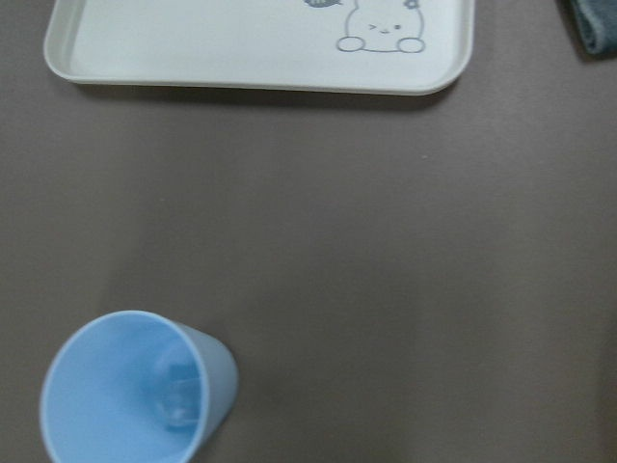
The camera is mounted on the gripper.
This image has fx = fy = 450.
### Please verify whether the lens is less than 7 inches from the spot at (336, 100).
Nope.

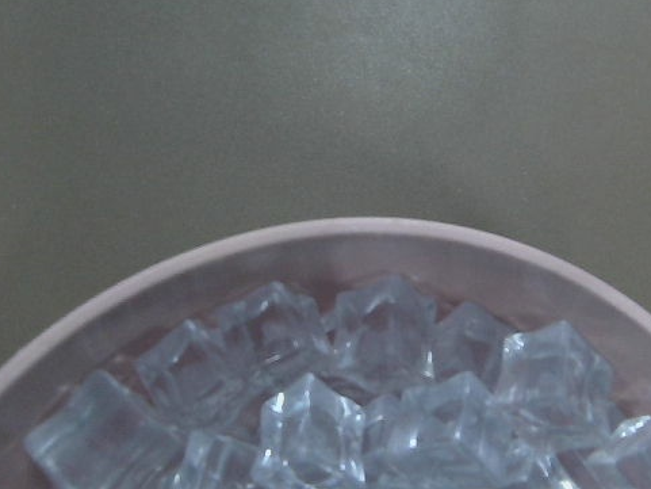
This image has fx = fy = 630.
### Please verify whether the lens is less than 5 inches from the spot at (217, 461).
Nope.

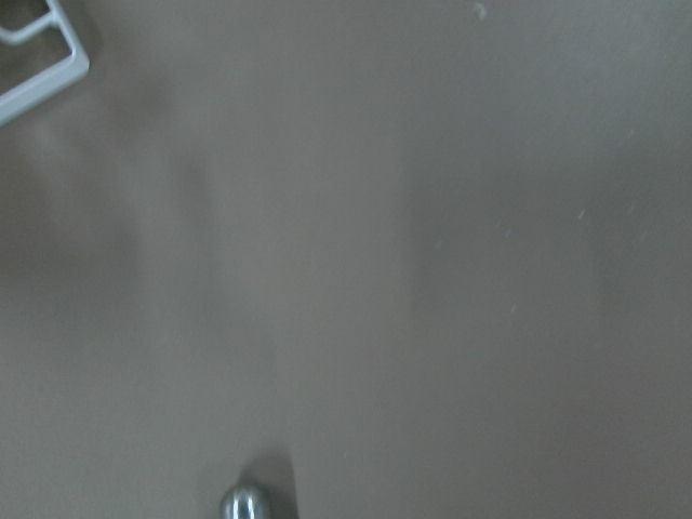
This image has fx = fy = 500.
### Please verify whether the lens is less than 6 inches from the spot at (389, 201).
Nope.

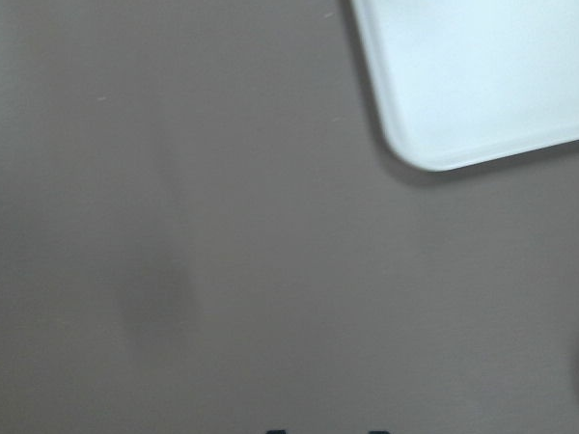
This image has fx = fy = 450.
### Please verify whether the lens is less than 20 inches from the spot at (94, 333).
Yep.

